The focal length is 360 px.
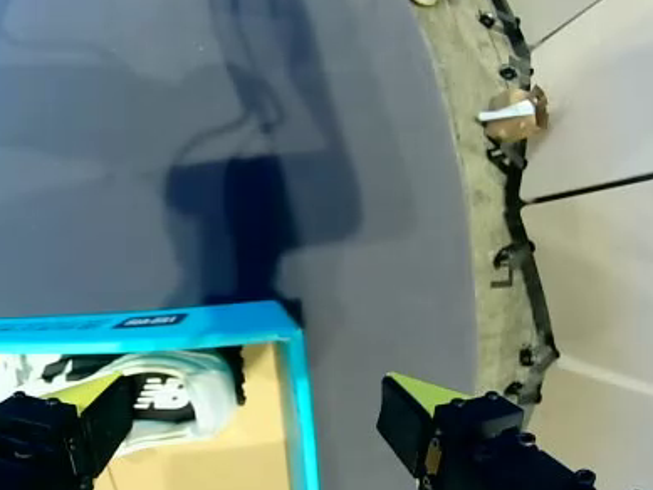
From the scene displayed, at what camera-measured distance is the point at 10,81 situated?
0.923 feet

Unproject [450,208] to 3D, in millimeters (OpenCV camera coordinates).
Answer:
(148, -41, 400)

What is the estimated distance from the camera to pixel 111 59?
12.47 inches

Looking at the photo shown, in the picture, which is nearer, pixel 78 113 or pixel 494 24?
pixel 78 113

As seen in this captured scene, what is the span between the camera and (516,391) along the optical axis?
131.8cm

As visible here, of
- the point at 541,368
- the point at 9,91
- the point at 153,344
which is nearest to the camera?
the point at 153,344

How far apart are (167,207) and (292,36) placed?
0.813 feet

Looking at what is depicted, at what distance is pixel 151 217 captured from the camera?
0.324 m

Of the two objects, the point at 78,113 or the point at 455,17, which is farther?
the point at 455,17

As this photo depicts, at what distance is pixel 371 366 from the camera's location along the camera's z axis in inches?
14.55

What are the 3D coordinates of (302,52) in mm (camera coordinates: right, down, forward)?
(-19, -222, 369)

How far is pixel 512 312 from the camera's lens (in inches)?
53.15

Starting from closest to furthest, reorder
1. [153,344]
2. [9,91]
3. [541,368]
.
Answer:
[153,344] < [9,91] < [541,368]

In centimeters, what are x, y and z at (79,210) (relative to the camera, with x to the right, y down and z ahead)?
(-25.5, -3.7, 30.5)

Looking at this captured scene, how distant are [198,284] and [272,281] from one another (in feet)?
0.242

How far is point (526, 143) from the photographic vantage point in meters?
1.247

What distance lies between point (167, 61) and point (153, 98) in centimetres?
5.0

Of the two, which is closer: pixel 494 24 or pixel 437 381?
pixel 437 381

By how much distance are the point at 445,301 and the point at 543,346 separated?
139.3 cm

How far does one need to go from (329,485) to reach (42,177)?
492 mm

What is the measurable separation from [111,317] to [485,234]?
134.9 centimetres

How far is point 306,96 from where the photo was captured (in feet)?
1.202

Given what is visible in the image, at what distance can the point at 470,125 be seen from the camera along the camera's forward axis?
1342 millimetres
